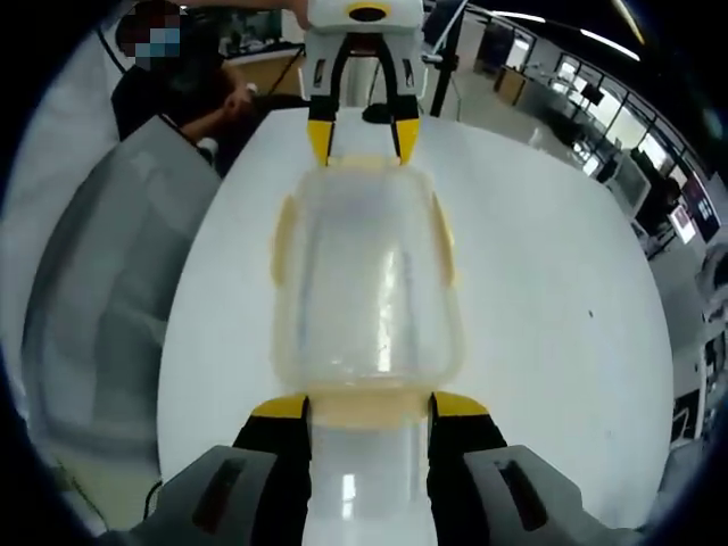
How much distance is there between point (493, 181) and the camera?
1.217ft

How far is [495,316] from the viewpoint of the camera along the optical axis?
0.247 metres

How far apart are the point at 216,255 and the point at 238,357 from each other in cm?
13.0

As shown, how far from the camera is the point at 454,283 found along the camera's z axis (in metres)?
0.260

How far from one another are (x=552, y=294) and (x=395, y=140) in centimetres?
29.3

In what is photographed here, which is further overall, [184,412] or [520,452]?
[184,412]

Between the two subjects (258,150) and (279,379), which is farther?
(258,150)

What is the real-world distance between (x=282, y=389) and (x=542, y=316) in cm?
31.5

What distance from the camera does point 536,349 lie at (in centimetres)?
23.1

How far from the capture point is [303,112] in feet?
1.441

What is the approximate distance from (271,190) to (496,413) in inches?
15.56

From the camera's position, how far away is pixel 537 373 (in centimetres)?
21.7

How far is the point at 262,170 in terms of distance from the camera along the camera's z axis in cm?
32.9

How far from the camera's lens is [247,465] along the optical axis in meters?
0.047

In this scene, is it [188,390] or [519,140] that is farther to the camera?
[519,140]

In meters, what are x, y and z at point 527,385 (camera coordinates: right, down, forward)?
(0.182, 0.120, 0.211)

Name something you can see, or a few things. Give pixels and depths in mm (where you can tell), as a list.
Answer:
- chair (102, 262)
- container (367, 284): 197 mm
- seated person (182, 80)

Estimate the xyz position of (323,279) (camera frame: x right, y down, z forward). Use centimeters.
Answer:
(-3.6, 0.0, 19.8)
